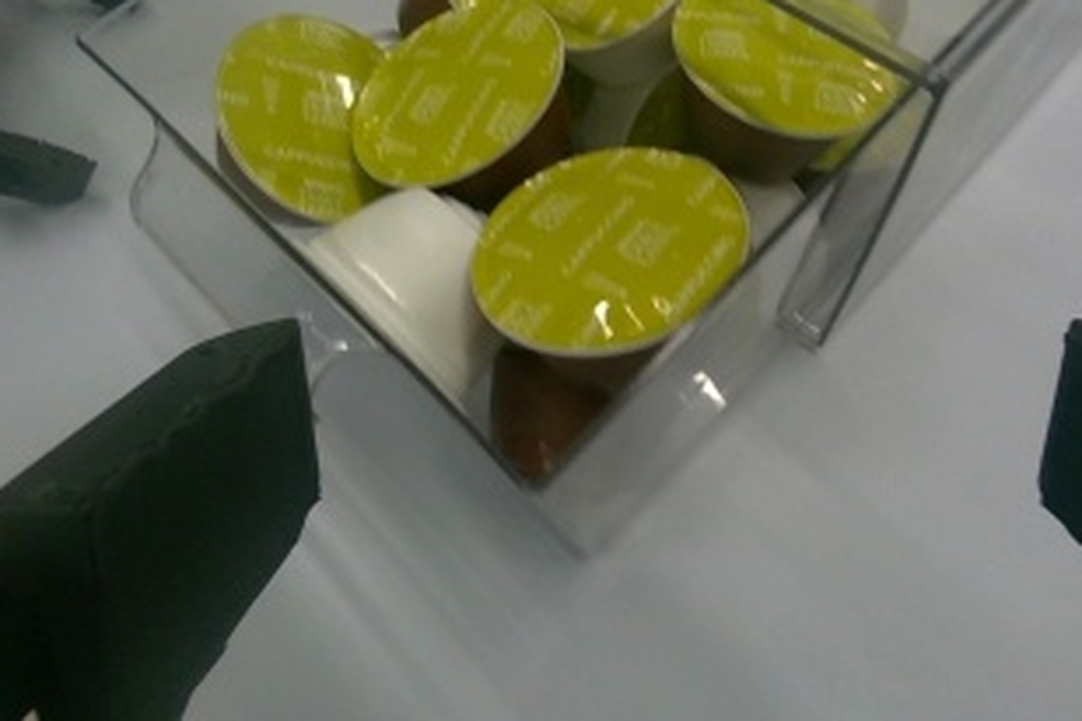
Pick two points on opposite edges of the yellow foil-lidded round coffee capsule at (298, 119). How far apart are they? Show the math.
Real span ≈ 2.8 cm
Edge pixels: (218, 119), (348, 119)
Span in the image = 348 - 218 = 130 px
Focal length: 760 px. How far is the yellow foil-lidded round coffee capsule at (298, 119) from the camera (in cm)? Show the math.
Distance = focal length × real span / span in the image = 760 × 2.8 / 130 = 16.4 cm
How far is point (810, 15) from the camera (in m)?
0.172
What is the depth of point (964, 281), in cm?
23.8
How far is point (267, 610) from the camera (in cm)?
20.0
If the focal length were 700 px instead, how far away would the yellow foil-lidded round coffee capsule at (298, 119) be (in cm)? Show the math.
Distance = focal length × real span / span in the image = 700 × 2.8 / 130 = 15.1 cm
